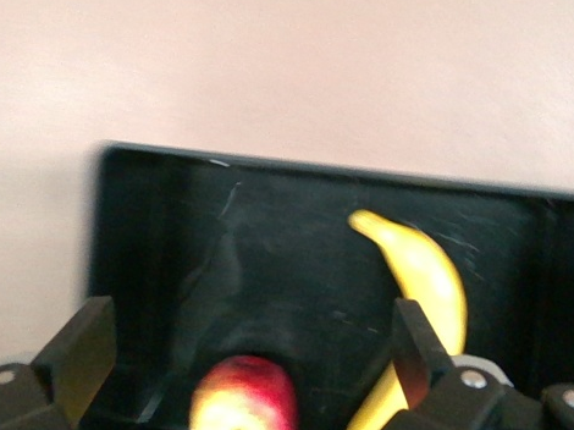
In the gripper's frame of reference, is the apple at pixel [246, 396] up or down from the jaws' axis, and how much, in inches? No need to be exact. Leave out the unit. Count up as positive. -5
What direction, left or right, puts the gripper in line with the apple at pixel [246, 396]? left
In a straight line, how far is the yellow banana at pixel [428, 277] from the fingertips, in inches? No need to be exact. Leave out the unit. 8
How far must I push the gripper forward so the fingertips line up with the apple at pixel [246, 396], in inches? No need to be exact. Leave out the unit. 5
